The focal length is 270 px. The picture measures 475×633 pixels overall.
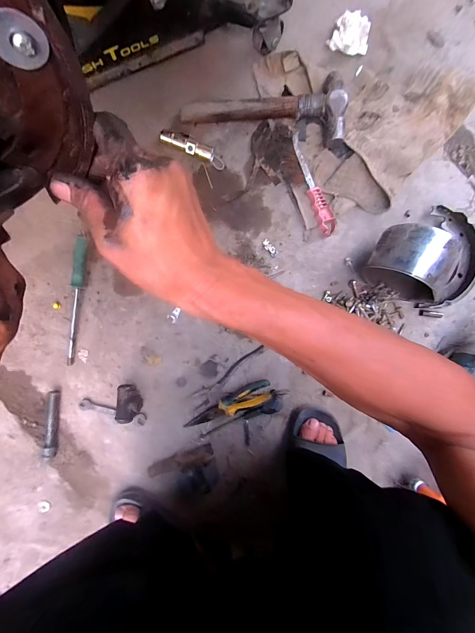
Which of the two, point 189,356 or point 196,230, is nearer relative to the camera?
point 196,230

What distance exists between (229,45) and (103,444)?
2.685 ft

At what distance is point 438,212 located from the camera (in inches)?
20.57

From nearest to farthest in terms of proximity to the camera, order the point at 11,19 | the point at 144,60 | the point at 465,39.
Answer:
the point at 11,19 < the point at 144,60 < the point at 465,39

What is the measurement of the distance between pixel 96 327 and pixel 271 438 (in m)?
0.418

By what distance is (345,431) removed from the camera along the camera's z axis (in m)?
0.548

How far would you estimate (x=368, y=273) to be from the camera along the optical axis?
535mm

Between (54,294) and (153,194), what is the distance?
47.4cm

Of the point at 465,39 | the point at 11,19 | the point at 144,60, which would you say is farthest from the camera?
the point at 465,39

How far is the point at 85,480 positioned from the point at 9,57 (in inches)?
25.26

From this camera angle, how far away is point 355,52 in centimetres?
52.6

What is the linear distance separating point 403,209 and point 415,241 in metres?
0.163

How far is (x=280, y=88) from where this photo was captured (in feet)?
1.694

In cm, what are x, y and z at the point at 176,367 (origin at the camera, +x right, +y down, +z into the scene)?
(-12.3, 10.3, 53.8)

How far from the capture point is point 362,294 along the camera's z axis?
1.753 feet

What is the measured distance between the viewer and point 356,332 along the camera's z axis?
209 millimetres

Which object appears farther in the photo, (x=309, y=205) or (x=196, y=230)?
(x=309, y=205)

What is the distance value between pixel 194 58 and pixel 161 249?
1.813ft

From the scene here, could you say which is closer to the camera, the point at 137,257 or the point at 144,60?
the point at 137,257

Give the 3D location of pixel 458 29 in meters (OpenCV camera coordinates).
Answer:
(0.450, -0.587, 0.544)

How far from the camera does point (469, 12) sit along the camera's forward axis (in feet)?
1.783

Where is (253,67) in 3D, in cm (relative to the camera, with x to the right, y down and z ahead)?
(3.2, -48.0, 51.3)

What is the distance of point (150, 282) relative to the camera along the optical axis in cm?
19.2
